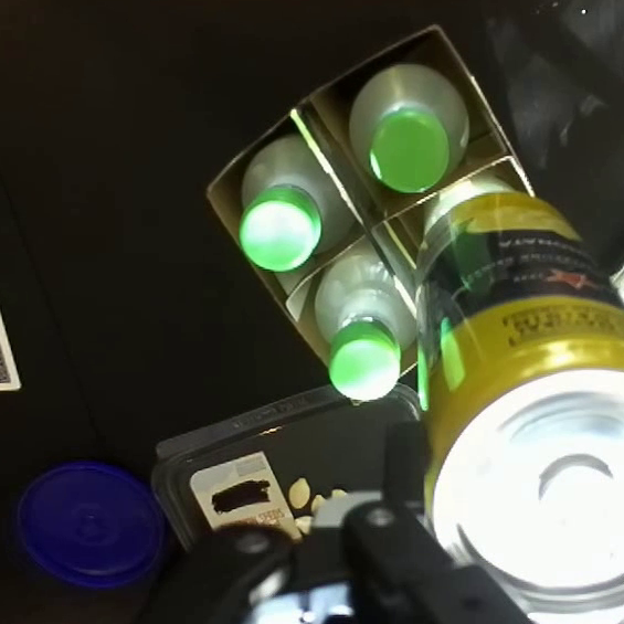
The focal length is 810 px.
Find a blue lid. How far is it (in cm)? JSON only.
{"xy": [88, 515], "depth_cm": 50.6}
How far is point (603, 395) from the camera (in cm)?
15.2
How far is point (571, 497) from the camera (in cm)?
15.6
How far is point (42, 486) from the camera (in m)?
0.50
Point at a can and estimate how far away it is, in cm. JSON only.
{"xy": [574, 479], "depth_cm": 15.5}
